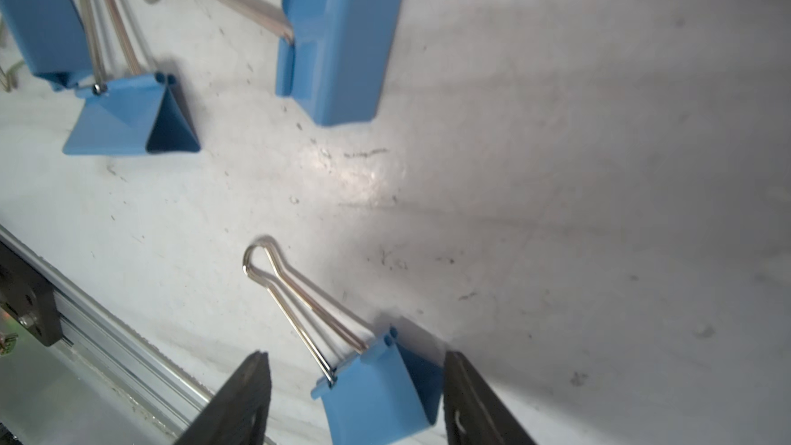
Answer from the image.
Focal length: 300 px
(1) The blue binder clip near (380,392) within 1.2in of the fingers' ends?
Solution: yes
